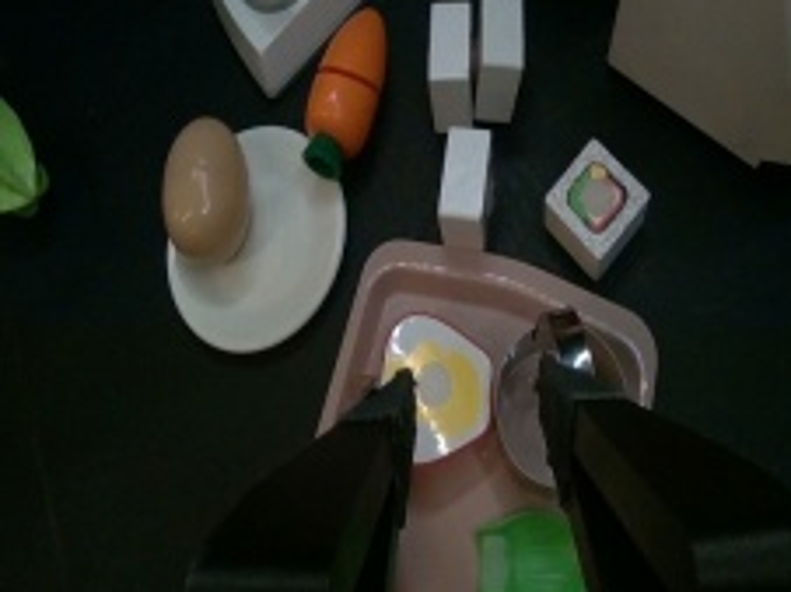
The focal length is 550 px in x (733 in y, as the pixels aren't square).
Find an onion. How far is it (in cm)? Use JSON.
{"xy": [211, 190], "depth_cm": 24.4}
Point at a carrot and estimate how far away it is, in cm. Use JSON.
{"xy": [344, 85], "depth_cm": 26.0}
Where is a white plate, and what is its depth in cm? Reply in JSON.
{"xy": [264, 296], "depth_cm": 26.9}
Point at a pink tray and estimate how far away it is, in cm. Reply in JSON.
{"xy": [379, 352], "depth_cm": 26.2}
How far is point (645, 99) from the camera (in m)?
0.280
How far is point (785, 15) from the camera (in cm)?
20.6
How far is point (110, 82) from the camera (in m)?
0.319
